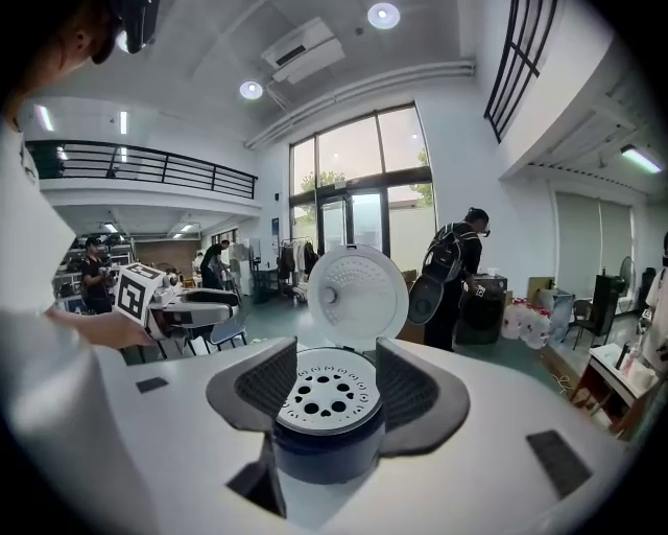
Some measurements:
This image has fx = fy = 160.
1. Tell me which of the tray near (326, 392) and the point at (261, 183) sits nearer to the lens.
the tray near (326, 392)
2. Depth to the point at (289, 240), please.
406.8 cm
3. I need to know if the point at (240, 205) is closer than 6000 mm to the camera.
yes
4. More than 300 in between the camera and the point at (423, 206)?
no
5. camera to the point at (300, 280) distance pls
391.4 cm
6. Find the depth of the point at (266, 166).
419.2 cm
